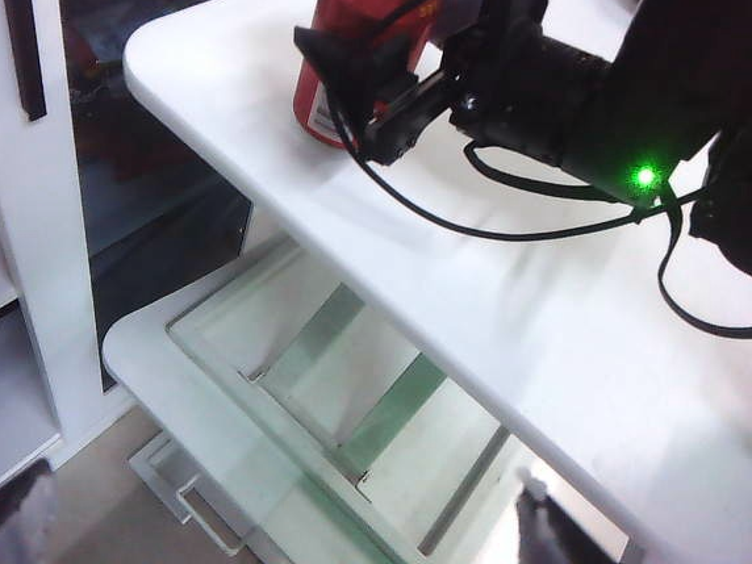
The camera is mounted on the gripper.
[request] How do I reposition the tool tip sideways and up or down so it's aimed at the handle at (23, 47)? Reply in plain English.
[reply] The in-plane displacement between the gripper axis and the handle at (23, 47) amounts to 18.8 cm left and 1.0 cm up.
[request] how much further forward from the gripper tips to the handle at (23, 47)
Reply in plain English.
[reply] Only counting the approach direction, the handle at (23, 47) is forward of the fingertip plane by 31.1 cm.
